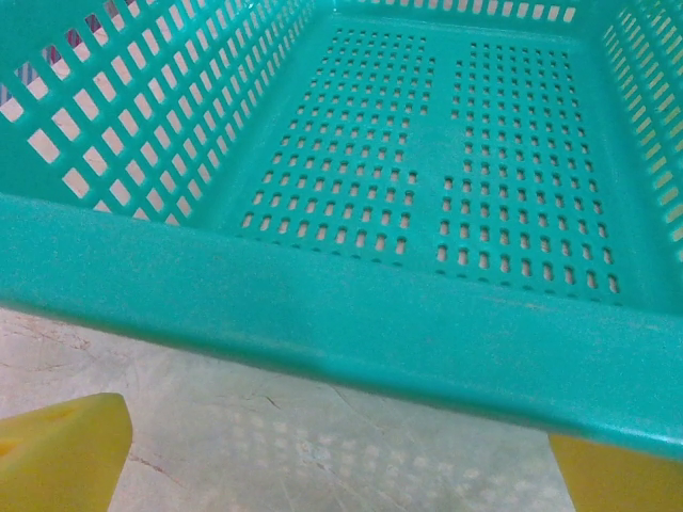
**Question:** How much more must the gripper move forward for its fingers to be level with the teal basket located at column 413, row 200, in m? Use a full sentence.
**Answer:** The gripper's remaining advance to be level with the teal basket located at column 413, row 200 is 0.127 metres.

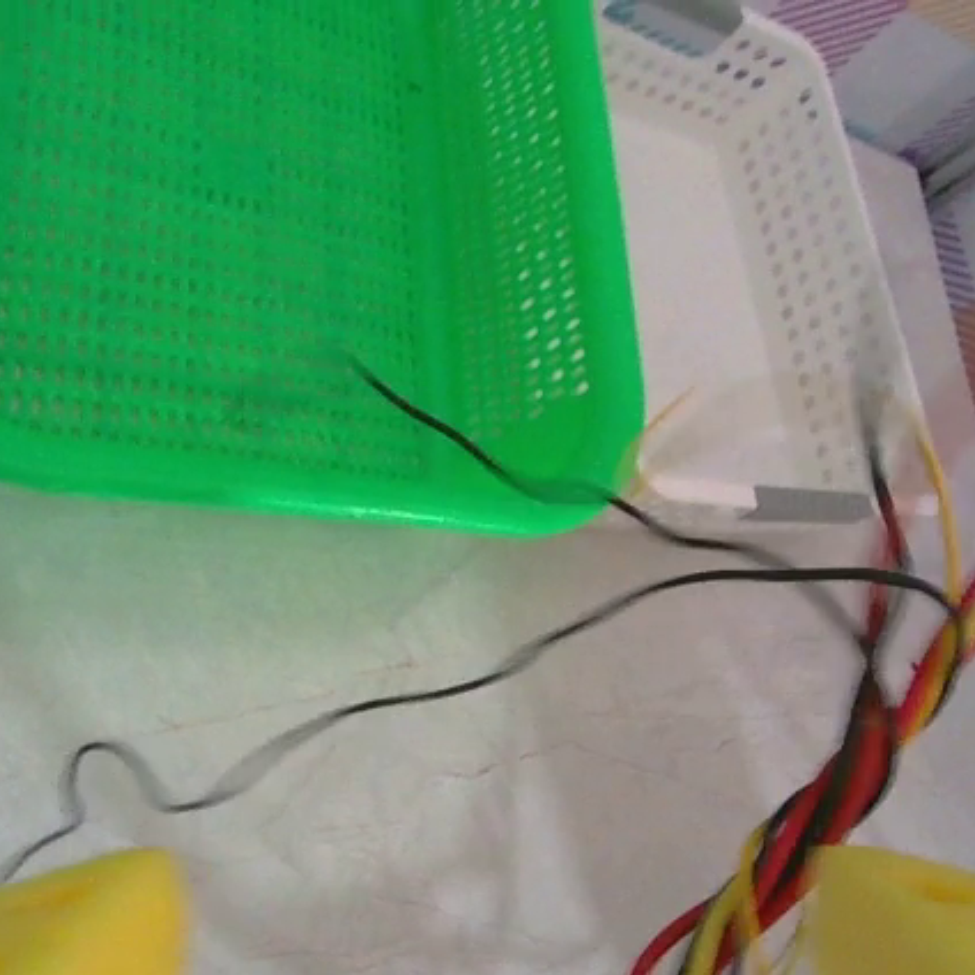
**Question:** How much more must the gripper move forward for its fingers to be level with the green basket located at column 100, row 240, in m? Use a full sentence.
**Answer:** The gripper's remaining advance to be level with the green basket located at column 100, row 240 is 0.298 metres.

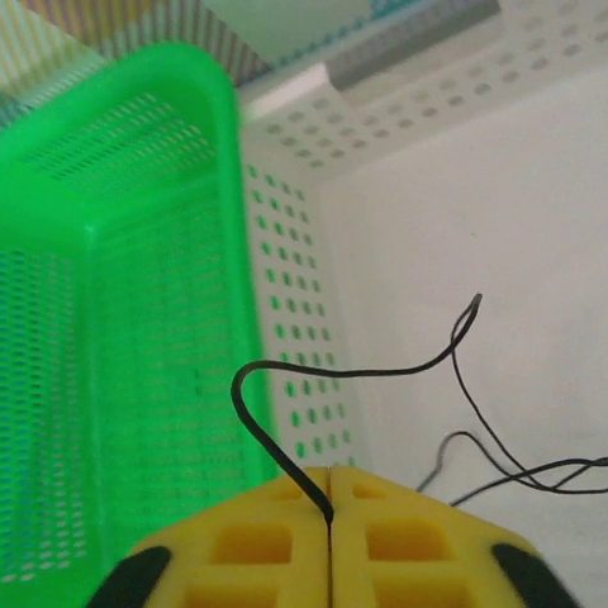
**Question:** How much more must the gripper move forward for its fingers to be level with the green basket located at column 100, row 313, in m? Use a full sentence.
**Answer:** The gripper's remaining advance to be level with the green basket located at column 100, row 313 is 0.299 metres.

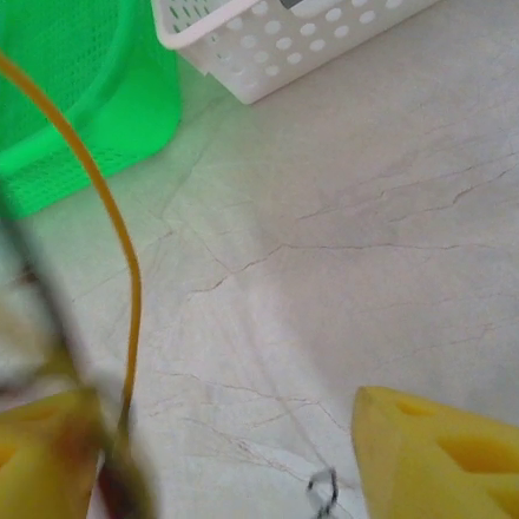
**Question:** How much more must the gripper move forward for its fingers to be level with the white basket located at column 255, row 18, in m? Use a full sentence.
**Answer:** The gripper's remaining advance to be level with the white basket located at column 255, row 18 is 0.183 metres.

